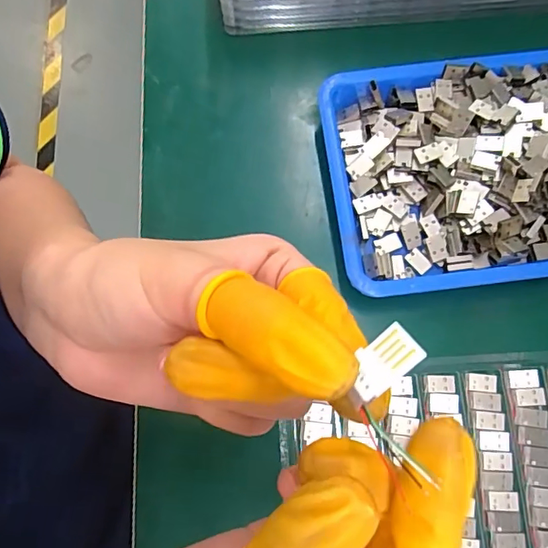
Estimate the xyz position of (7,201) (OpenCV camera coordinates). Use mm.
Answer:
(-152, -39, 288)

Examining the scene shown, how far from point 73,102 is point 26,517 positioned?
1.342 metres

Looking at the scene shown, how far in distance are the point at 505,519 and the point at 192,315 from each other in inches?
10.47

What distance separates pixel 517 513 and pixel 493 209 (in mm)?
199

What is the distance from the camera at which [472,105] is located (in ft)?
1.171

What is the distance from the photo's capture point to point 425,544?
0.336ft

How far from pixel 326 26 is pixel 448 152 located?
16.0cm

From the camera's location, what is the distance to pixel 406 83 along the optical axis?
380mm

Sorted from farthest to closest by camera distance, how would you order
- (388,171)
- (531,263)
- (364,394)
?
(388,171) > (531,263) > (364,394)

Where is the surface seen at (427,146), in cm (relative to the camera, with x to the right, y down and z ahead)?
(10.9, -8.7, 35.1)

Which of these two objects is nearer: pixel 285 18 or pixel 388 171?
pixel 388 171

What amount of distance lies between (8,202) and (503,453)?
1.104 ft

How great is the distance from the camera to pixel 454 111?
36.0 cm

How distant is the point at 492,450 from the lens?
0.298 metres

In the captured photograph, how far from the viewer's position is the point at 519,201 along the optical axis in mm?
330

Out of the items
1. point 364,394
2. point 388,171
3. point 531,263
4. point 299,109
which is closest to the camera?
point 364,394

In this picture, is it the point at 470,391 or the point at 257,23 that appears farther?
the point at 257,23

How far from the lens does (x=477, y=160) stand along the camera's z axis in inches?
13.70

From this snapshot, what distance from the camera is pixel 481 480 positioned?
11.61 inches

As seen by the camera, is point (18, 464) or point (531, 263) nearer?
point (18, 464)

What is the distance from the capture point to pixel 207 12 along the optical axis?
1.427 ft

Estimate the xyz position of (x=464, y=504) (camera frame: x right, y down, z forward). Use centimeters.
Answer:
(4.2, 5.1, 10.0)

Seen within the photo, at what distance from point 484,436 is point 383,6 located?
339mm
